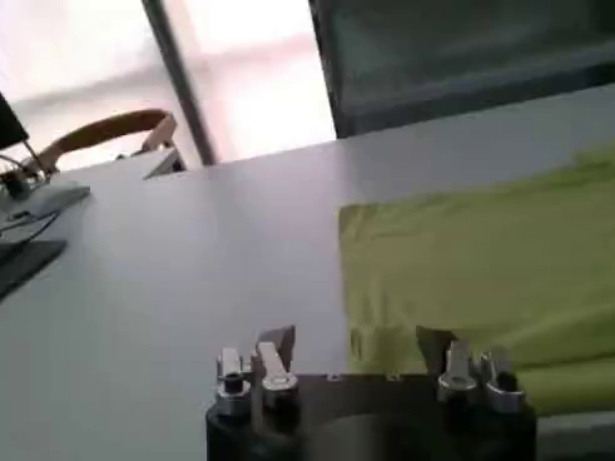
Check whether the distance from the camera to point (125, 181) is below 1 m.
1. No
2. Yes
2. Yes
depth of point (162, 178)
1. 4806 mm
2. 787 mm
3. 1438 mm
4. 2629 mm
2. 787 mm
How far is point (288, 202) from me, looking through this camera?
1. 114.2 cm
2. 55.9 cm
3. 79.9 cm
2. 55.9 cm
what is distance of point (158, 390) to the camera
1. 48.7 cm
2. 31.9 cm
2. 31.9 cm
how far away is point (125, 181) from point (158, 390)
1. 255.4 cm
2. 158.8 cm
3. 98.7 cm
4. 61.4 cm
4. 61.4 cm
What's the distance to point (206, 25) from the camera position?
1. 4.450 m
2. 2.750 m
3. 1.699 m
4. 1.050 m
3. 1.699 m
